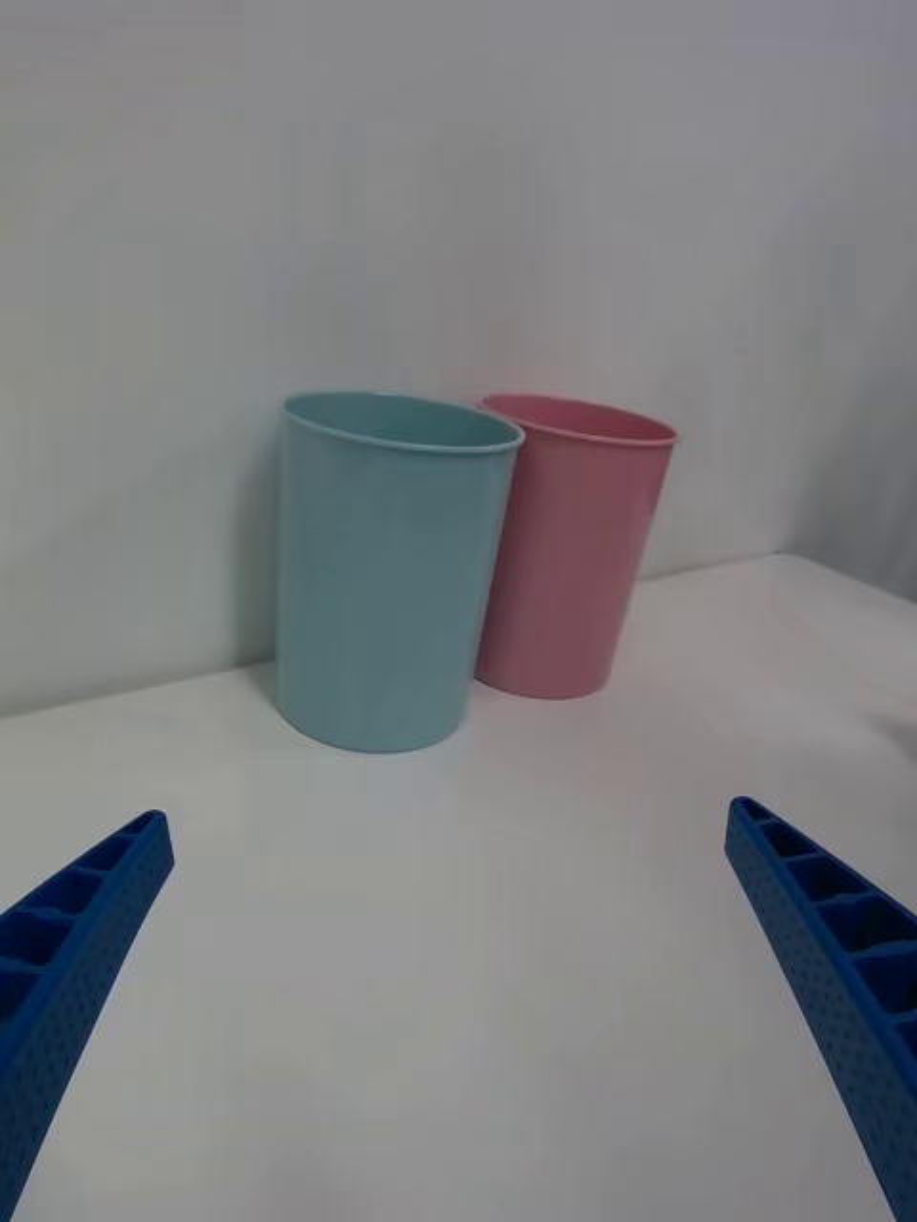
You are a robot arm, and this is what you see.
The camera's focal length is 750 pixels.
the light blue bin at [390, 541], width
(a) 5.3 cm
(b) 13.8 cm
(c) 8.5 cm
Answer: b
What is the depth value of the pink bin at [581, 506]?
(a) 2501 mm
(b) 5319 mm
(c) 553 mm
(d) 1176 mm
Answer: c
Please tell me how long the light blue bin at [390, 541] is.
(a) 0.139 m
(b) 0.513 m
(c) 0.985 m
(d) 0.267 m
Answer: d
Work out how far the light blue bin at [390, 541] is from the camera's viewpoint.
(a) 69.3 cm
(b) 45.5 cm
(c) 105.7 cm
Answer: b
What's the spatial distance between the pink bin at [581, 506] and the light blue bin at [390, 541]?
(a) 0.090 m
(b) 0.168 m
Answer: b
